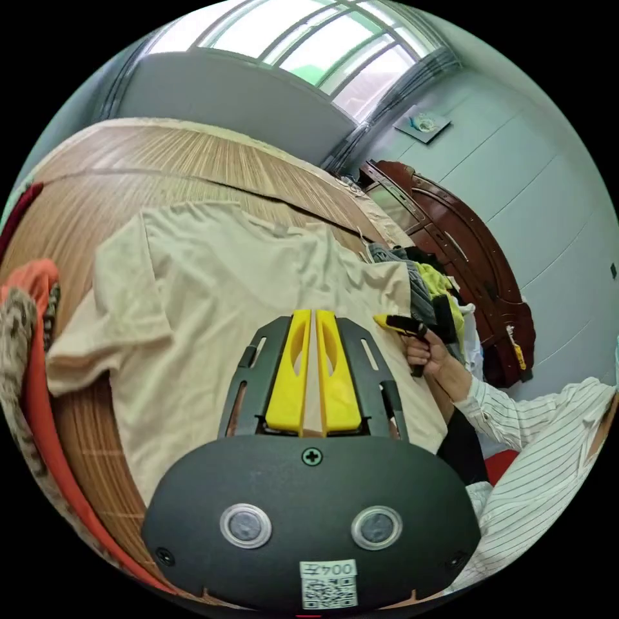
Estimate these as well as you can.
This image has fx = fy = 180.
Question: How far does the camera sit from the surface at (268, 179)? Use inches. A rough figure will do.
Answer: 24

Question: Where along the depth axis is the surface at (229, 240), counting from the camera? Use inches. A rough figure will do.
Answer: 13

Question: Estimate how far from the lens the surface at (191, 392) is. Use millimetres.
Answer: 174

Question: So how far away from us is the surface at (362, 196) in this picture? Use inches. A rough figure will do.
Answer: 60

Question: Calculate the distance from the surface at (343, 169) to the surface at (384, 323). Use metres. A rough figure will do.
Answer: 2.62

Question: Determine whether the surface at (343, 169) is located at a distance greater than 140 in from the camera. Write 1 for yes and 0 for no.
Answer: 0

